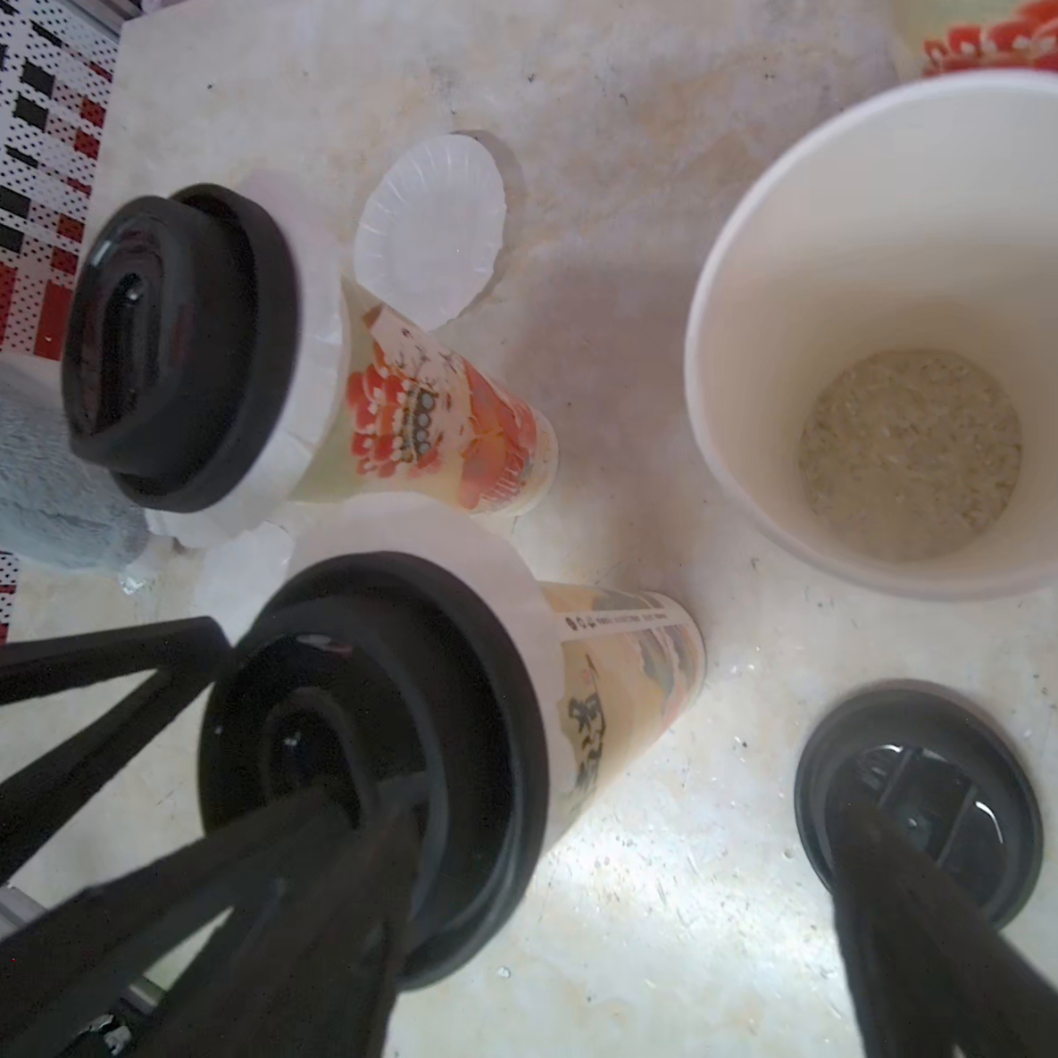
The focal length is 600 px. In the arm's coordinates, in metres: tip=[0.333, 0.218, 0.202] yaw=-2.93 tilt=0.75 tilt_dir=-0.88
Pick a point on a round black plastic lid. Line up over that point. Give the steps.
Round black plastic lid: at (904, 747)
Spot straight below the gripper: (788, 716)
Gap right in the picture ~ 0.047 m
Gap up in the picture ~ -0.007 m
Picture right, in the arm's axes = (cos(yaw), sin(yaw)) = (cos(-2.93), sin(-2.93)) = (-0.978, -0.210)
Picture up, in the arm's axes = (-sin(yaw), cos(yaw)) = (0.210, -0.978)
Move = gap right * picture right + gap up * picture up = 0.047 * (-0.978, -0.210) + (-0.007) * (0.210, -0.978) = (-0.047, -0.003) m
New position = tip + move = (0.333, 0.218) + (-0.047, -0.003) = (0.286, 0.215) m
Length of the move = sqrt((-0.047)**2 + (-0.003)**2) = 0.047 m
Lined up to begin with (within 0.02 m)? 0.047 >= 0.02, so no
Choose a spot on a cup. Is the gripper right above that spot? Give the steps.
Cup: at (999, 219)
Spot straight below the gripper: (788, 716)
Gap right in the picture ~ 0.070 m
Gap up in the picture ~ 0.115 m
Picture right, in the arm's axes = (cos(yaw), sin(yaw)) = (cos(-2.93), sin(-2.93)) = (-0.978, -0.210)
Picture up, in the arm's axes = (-sin(yaw), cos(yaw)) = (0.210, -0.978)
Move = gap right * picture right + gap up * picture up = 0.070 * (-0.978, -0.210) + 0.115 * (0.210, -0.978) = (-0.044, -0.127) m
New position = tip + move = (0.333, 0.218) + (-0.044, -0.127) = (0.289, 0.091) m
Length of the move = sqrt((-0.044)**2 + (-0.127)**2) = 0.134 m
Lined up (within 0.02 m)? 0.134 >= 0.02, so no
